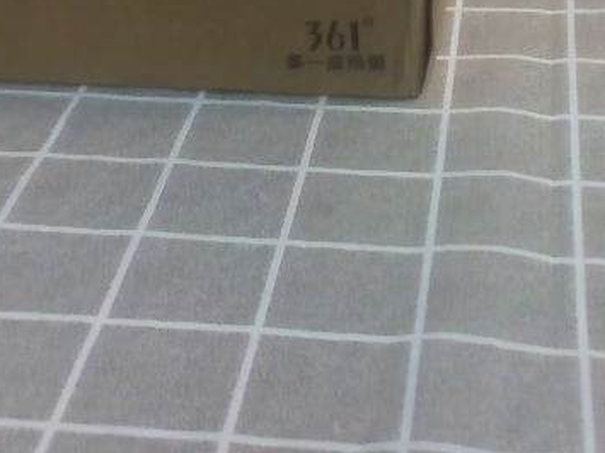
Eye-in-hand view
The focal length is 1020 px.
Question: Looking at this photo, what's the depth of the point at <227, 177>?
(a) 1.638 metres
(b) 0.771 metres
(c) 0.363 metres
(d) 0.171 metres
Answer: c

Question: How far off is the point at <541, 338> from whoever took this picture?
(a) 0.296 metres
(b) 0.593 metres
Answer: a

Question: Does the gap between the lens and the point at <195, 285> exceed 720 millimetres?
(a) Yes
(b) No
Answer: b

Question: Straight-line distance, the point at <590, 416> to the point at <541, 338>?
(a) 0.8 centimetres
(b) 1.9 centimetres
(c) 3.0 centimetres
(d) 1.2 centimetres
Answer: c

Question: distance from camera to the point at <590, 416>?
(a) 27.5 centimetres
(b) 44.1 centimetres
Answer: a

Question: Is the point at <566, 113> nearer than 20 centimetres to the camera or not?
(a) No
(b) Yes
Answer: a

